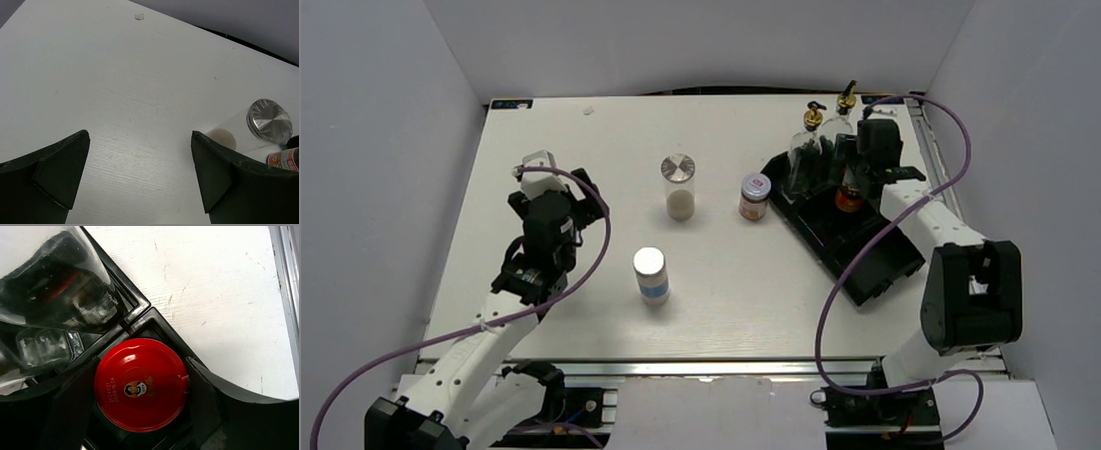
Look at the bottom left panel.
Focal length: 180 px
1. I need the actual distance from the red-lidded jar at pixel (138,375) to the black tray at pixel (139,309), not the on-screen one. Measure in m.
0.085 metres
2. What's the depth to the red-lidded jar at pixel (138,375)? Measure in m.
0.118 metres
3. How wide is the red-lidded jar at pixel (138,375) from the gripper's point of view? Measure in m.
0.062 metres
